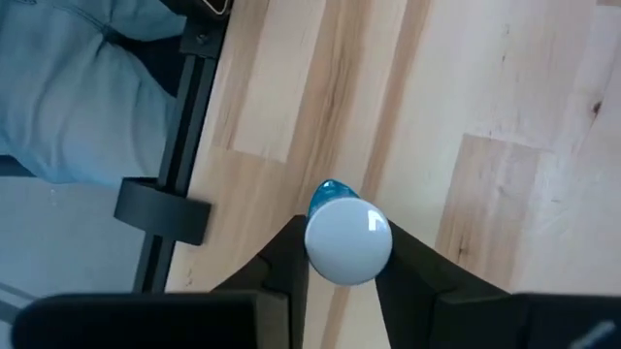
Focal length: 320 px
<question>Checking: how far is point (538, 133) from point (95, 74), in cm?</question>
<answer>49.0</answer>
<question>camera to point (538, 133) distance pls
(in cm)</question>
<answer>15.4</answer>
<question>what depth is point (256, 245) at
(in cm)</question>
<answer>17.8</answer>
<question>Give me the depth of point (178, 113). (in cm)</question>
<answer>18.7</answer>
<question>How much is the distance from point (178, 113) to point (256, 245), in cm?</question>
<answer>9.1</answer>
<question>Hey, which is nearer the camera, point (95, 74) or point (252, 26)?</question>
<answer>point (252, 26)</answer>
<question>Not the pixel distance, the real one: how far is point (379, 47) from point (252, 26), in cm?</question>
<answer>7.3</answer>
